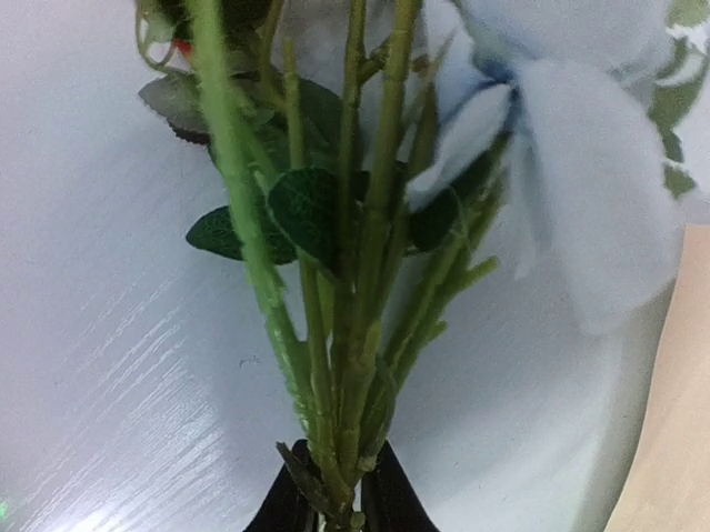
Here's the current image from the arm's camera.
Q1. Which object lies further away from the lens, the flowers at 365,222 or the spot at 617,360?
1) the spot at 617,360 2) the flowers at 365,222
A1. 1

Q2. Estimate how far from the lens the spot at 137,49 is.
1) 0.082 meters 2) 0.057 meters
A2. 1

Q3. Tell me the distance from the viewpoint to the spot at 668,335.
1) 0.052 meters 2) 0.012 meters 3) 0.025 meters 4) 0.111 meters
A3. 4

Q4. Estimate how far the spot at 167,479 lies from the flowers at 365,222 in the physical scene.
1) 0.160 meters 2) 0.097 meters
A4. 2

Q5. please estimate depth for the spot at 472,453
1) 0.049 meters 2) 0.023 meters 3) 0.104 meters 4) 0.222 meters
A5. 3

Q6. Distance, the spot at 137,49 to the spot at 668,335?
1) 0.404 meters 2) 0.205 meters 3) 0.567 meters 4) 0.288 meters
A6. 2

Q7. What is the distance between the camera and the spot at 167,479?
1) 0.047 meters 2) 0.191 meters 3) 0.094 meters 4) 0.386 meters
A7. 3

